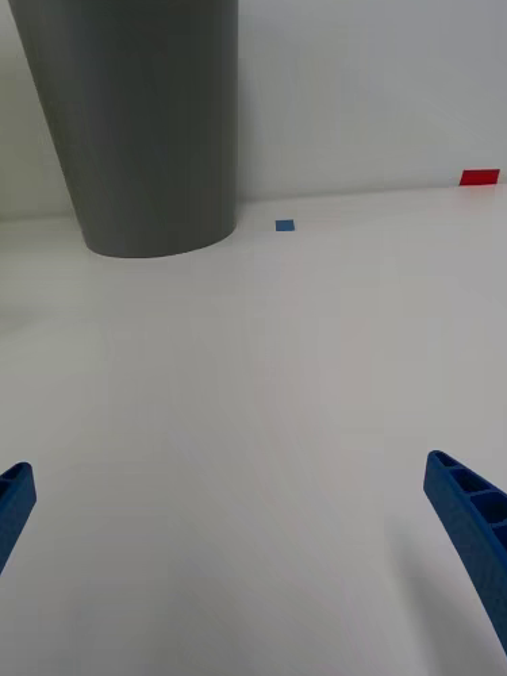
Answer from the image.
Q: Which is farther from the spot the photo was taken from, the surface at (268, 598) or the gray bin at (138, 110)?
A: gray bin at (138, 110)
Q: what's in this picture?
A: a tapered container stands on a plain pale surface by a wall, with a couple of small coloured patches nearby and gripper fingers at the lower edges.
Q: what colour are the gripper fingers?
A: dark blue
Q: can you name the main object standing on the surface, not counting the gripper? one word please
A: bin
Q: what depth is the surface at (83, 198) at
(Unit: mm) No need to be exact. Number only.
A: 472
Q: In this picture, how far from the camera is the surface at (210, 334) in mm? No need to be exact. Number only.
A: 348
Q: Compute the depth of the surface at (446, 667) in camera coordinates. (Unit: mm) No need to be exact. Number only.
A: 161
